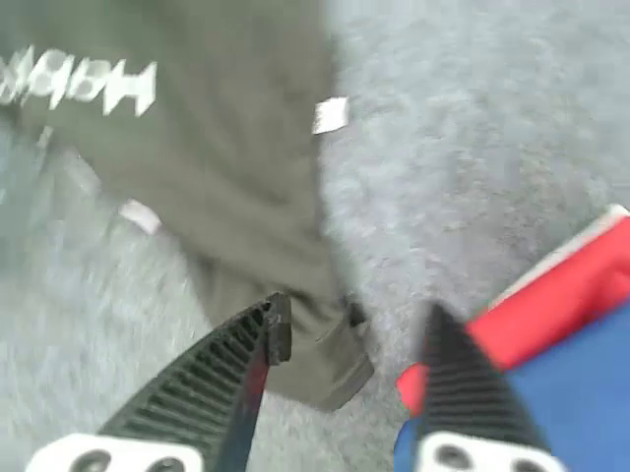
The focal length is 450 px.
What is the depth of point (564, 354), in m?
0.21
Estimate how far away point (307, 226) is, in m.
0.25
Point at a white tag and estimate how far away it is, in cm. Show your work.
Position in the image: (329, 115)
Edge pixels: (330, 97), (330, 131)
Span in pixels = 131 - 97 = 34 px
Actual span ≈ 1.7 cm
Distance = focal length * actual span / span in pixels = 450 * 1.7 / 34 = 22.5 cm
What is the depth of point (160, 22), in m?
0.23
